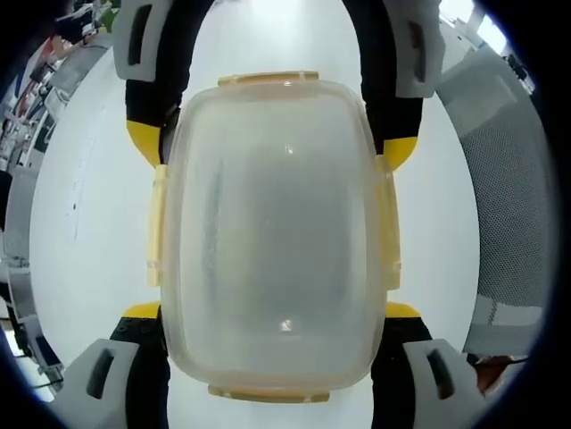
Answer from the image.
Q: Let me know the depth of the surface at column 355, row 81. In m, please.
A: around 0.175m
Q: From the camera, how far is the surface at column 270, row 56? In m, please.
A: around 0.190m
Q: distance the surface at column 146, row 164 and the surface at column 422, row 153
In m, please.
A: around 0.308m
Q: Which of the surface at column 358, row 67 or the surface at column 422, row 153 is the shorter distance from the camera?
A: the surface at column 422, row 153
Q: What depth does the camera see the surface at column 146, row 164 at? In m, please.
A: around 0.171m
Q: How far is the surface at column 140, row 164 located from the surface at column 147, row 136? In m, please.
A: around 0.144m
